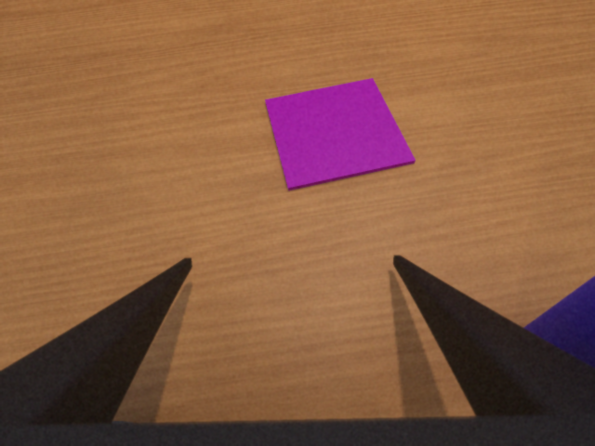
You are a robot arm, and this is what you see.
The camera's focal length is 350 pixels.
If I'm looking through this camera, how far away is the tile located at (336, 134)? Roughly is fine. Approx. 23 centimeters.
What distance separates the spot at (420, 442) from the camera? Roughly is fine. Approx. 5 centimeters.
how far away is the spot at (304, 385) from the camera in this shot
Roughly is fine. Approx. 16 centimeters.
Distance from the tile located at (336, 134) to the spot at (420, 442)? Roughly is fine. Approx. 20 centimeters.
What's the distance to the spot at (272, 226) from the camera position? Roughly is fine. Approx. 20 centimeters.
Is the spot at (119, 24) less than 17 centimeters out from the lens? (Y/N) N.
